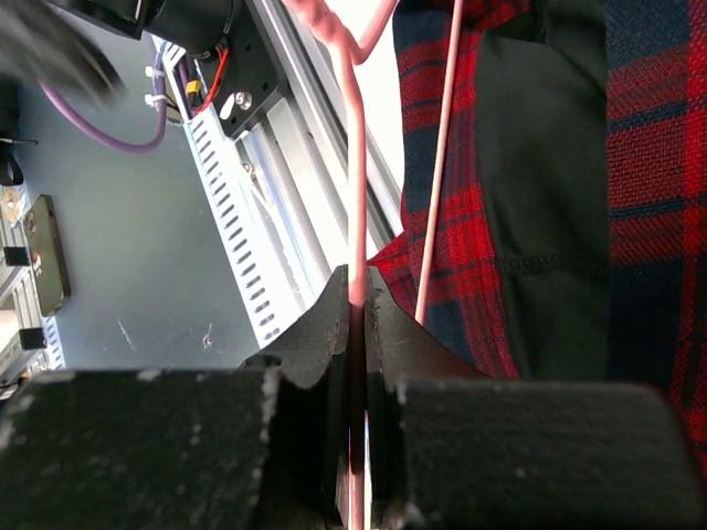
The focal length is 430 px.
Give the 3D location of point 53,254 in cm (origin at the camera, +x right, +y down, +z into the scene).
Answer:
(-38.3, -1.8, 53.6)

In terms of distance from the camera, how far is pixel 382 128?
0.936 ft

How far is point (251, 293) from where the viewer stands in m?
0.346

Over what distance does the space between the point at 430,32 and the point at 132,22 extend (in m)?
0.206

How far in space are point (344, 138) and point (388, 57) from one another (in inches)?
2.36

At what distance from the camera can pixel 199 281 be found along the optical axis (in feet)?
1.268

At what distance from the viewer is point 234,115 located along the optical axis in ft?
1.144

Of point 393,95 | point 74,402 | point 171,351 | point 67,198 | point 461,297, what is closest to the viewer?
point 74,402

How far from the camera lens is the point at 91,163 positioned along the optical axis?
52.3 centimetres

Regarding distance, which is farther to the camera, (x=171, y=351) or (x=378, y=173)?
(x=171, y=351)

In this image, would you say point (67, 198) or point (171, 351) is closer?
point (171, 351)

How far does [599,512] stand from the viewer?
0.116ft

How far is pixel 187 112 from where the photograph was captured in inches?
15.50

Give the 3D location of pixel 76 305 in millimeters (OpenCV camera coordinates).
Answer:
(-340, 44, 516)

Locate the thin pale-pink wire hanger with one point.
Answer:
(354, 200)

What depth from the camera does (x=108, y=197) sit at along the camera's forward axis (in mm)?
491

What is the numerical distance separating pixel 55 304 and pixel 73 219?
0.108 meters
